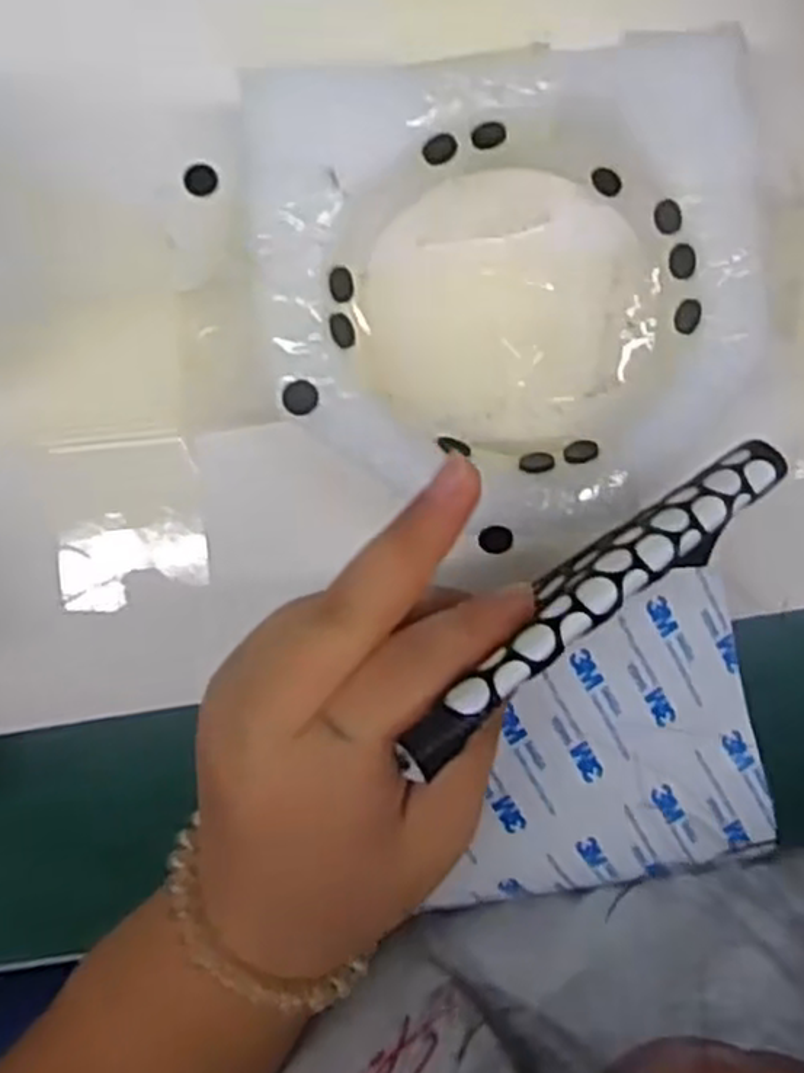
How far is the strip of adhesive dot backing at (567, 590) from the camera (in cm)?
23.5
